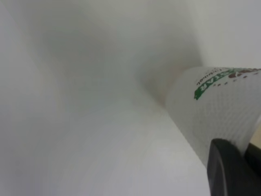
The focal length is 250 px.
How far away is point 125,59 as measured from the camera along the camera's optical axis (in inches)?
9.95

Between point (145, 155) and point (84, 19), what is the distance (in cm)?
15.6

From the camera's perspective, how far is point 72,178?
0.269 metres

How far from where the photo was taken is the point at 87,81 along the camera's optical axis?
9.88 inches

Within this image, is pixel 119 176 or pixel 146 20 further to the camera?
pixel 119 176

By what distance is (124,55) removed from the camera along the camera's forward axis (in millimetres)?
252

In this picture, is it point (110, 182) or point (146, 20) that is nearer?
point (146, 20)

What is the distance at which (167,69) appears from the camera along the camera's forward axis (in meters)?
0.262

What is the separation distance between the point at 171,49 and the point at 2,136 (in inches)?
7.45

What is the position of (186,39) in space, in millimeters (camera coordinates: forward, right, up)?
(259, 55, 64)

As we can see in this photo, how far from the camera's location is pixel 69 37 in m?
0.240

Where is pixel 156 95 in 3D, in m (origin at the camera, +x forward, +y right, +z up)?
(0.266, 0.024, 0.006)

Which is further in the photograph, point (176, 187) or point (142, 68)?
point (176, 187)

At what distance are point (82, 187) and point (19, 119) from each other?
9.8cm

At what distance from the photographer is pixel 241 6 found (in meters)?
0.261

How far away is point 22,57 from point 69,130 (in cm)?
8.4

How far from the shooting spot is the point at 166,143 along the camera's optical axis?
0.279 m

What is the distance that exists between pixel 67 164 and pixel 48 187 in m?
0.031

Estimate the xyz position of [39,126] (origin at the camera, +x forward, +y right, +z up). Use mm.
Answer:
(252, -94, -26)

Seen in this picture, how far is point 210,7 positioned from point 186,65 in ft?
0.203

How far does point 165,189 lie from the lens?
0.952 ft
